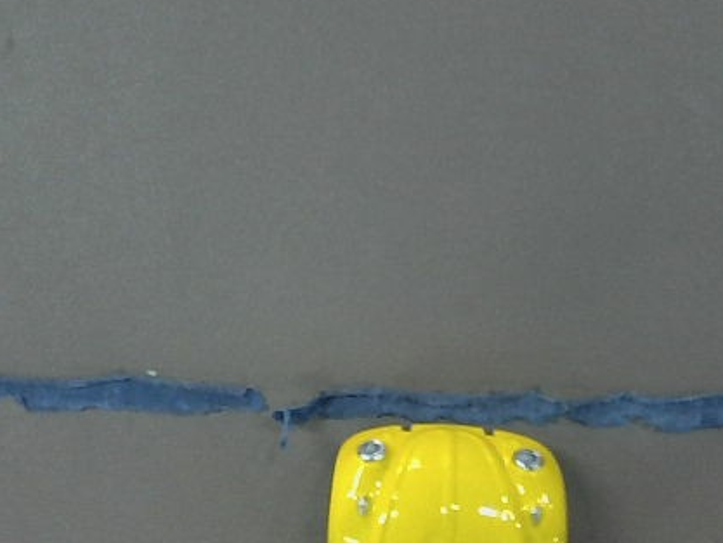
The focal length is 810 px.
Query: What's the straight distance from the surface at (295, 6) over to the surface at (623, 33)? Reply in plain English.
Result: Looks like 0.075 m.
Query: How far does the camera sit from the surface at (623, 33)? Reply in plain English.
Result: 0.182 m or so.
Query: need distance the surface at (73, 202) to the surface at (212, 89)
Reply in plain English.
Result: Just about 0.042 m.
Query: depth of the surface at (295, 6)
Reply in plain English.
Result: It's 0.189 m away.
